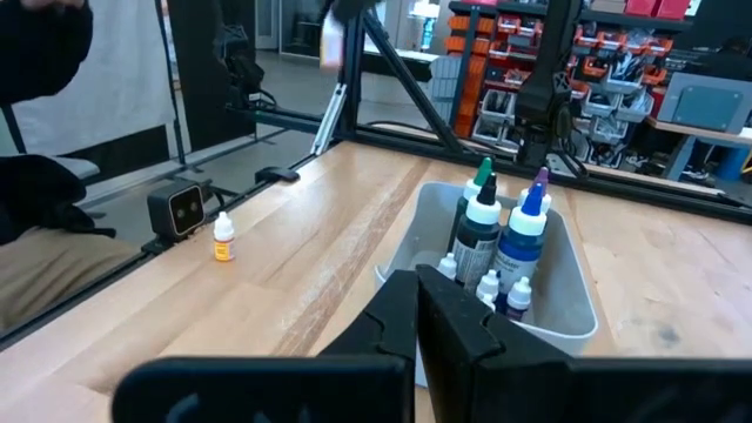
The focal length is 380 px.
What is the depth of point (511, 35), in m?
2.133
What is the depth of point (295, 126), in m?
0.794
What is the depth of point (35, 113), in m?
1.769
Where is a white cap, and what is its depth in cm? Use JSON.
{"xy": [521, 294], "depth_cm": 30.4}
